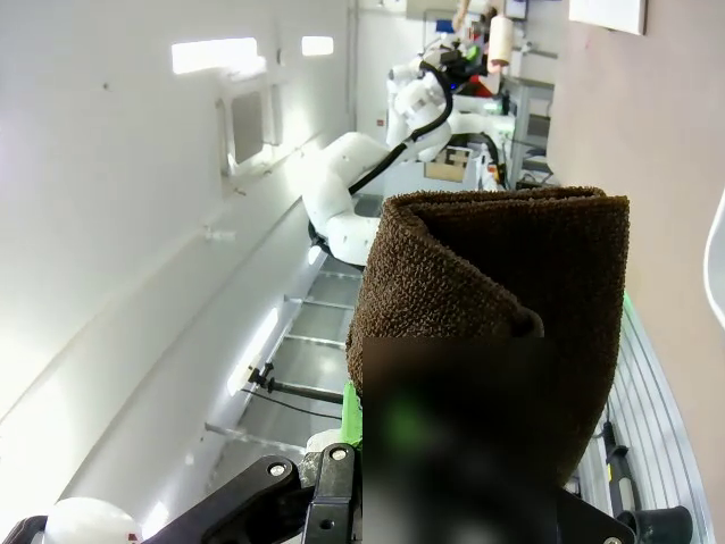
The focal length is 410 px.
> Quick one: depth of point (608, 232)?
around 4.3 inches
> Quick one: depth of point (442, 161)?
around 123.1 inches
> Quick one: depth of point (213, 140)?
around 101.2 inches
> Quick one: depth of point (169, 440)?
around 95.9 inches
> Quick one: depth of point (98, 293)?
around 68.3 inches
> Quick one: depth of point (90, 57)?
around 55.6 inches
